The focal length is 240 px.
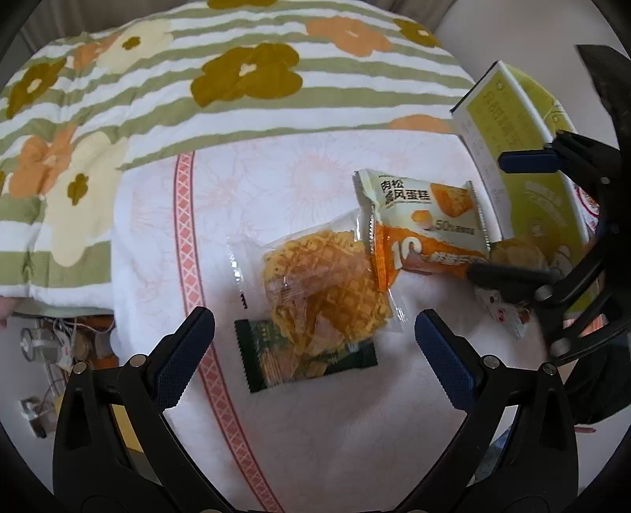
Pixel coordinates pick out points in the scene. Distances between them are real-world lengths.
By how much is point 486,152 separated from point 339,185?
0.209 meters

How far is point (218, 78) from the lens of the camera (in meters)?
0.431

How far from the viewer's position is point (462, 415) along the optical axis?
176mm

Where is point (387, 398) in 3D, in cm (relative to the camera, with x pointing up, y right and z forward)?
(-13.6, 6.2, 17.1)

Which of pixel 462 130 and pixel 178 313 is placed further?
pixel 462 130

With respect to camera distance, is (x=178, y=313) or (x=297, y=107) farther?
(x=297, y=107)

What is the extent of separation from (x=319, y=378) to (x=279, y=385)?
0.032 meters

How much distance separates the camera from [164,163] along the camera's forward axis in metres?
0.190

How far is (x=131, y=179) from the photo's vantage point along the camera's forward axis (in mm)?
176

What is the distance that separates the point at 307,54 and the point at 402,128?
0.337 m

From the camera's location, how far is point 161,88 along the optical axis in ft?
1.294

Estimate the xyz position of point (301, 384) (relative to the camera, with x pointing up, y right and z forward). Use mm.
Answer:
(-111, -12, 164)

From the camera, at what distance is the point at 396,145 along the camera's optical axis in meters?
0.240

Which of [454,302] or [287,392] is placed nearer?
[287,392]

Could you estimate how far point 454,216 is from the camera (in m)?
0.164

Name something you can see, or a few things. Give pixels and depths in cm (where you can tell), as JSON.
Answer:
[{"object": "clear waffle bag", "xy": [327, 292]}, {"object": "white cloth", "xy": [316, 434], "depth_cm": 15.3}, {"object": "orange-and-white cake packet", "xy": [422, 221], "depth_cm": 16.1}, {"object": "dark green packet", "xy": [308, 363], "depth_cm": 15.6}]

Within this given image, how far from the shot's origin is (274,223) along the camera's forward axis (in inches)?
7.52

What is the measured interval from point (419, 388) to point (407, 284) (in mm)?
101
